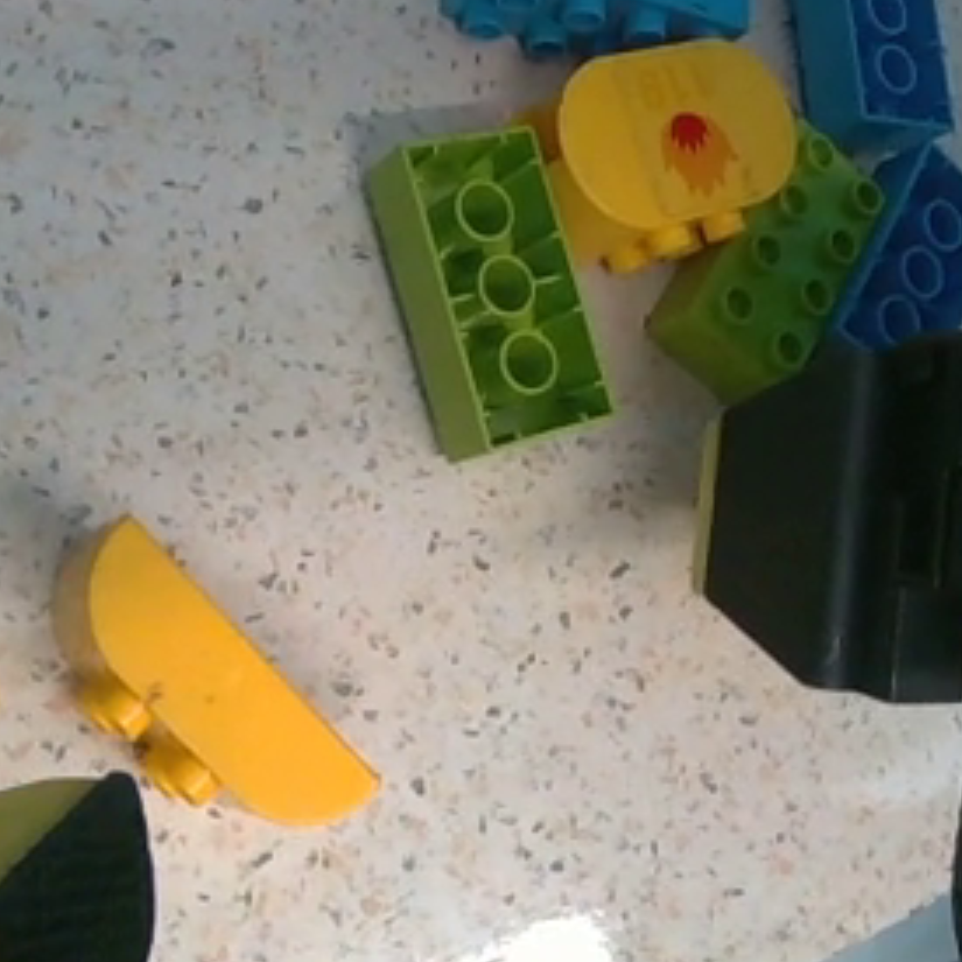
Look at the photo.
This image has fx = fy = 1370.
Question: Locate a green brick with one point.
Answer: x=494, y=281

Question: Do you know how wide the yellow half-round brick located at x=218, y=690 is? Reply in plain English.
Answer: Best guess: 0.027 meters.

